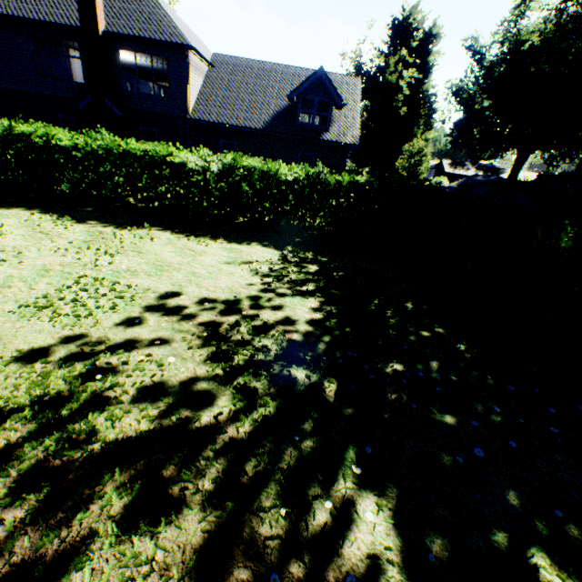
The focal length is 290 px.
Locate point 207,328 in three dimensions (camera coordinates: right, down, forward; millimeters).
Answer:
(-1419, 643, 4961)

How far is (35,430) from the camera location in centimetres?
299

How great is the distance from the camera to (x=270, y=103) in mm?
18797

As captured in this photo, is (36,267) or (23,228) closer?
(36,267)

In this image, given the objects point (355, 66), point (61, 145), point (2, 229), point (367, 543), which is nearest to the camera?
point (367, 543)

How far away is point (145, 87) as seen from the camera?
3031cm

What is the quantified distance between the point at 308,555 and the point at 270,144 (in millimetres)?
19626

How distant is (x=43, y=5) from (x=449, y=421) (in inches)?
1062

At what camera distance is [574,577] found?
8.21 ft

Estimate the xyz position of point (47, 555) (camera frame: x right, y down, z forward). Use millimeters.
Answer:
(-1868, 2028, 2234)

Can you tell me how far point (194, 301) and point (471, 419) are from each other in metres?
4.94

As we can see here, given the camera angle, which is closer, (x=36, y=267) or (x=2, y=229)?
(x=36, y=267)

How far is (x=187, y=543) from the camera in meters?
2.38

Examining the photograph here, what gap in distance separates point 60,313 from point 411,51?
56.7 meters

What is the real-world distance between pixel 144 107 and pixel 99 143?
10419 mm

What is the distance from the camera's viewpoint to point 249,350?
4500 millimetres

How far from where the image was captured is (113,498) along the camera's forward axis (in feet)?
8.52

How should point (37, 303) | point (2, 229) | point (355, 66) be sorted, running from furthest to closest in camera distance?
point (355, 66) > point (2, 229) > point (37, 303)

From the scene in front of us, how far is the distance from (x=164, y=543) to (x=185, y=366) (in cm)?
206

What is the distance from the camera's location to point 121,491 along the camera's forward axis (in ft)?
8.59

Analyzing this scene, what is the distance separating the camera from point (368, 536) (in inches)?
101

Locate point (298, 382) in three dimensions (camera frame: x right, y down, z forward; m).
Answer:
(0.11, 1.29, 4.12)
